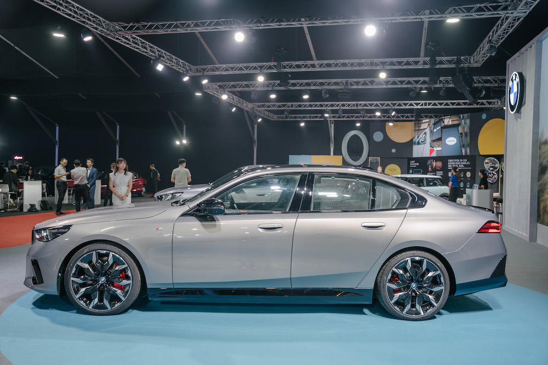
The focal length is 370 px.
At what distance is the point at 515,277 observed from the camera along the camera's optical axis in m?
4.82

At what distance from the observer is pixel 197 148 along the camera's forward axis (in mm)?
22047

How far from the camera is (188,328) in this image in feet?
10.3

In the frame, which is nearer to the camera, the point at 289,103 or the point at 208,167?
the point at 289,103

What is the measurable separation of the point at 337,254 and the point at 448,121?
17.0 metres

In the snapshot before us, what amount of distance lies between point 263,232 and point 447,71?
36.8 feet

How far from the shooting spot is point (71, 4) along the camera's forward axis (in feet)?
29.3

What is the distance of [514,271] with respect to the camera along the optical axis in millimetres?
5105

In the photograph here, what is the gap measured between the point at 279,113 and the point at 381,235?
19.6 meters

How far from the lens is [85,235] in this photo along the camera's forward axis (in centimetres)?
327

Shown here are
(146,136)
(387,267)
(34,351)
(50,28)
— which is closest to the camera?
(34,351)

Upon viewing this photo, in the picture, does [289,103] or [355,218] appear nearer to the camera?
[355,218]

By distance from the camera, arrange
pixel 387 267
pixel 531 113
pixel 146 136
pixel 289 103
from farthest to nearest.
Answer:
1. pixel 146 136
2. pixel 289 103
3. pixel 531 113
4. pixel 387 267

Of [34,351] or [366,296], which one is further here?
[366,296]

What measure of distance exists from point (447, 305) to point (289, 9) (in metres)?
6.02

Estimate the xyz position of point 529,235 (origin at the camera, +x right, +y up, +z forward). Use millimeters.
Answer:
(4947, -1031, 7230)

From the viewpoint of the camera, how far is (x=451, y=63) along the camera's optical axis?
11.9 meters

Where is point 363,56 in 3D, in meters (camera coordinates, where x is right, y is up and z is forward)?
(2.80, 3.97, 11.73)

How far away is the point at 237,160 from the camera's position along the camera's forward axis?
872 inches

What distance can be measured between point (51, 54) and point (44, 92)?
1587 mm

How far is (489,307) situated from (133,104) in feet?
54.5

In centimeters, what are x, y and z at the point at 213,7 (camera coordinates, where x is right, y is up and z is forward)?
(-125, 363, 772)

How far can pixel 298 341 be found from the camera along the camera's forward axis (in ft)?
9.59
